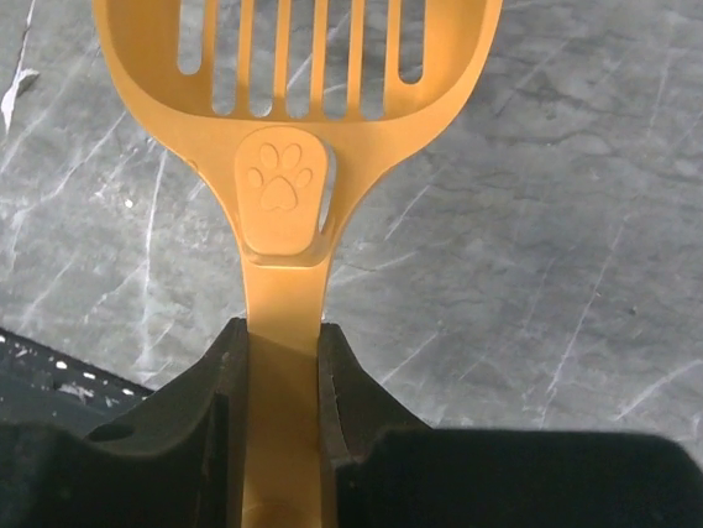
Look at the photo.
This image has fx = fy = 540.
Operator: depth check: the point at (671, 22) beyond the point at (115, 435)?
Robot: yes
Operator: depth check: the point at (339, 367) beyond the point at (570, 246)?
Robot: no
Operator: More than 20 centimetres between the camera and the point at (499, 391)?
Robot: yes
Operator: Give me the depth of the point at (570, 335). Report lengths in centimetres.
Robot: The point at (570, 335) lies at roughly 25.5 centimetres from the camera.
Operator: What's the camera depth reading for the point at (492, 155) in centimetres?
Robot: The point at (492, 155) lies at roughly 23.8 centimetres from the camera.
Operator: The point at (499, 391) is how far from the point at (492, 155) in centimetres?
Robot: The point at (499, 391) lies at a distance from the point at (492, 155) of about 11.2 centimetres.
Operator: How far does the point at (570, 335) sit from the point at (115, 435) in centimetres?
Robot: From the point at (115, 435) to the point at (570, 335) it is 22.9 centimetres.
